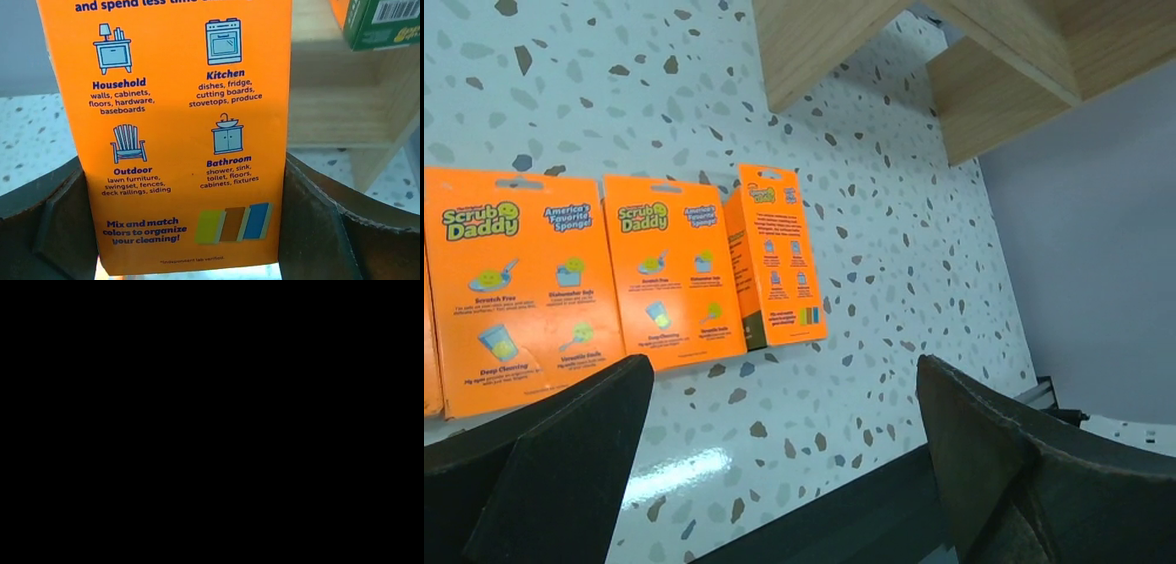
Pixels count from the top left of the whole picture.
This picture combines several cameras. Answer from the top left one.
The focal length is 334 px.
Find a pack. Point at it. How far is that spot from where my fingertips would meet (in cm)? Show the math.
Where the fingertips would meet: pixel (187, 150), depth ≈ 14.9 cm
Pack: pixel (177, 72), depth ≈ 8.6 cm
Ahead = object depth - fingertip depth = 8.6 - 14.9 = -6.3 cm
Right of the fingertips ≈ -0.2 cm
Down from the fingertips ≈ -2.8 cm
Straight-line distance = sqrt(ahead^2 + right^2 + down^2) = sqrt((-6.3)^2 + (-0.2)^2 + (-2.8)^2) = 6.9 cm
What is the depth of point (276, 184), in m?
0.101
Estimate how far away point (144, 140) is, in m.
0.093
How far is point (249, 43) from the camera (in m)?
0.085
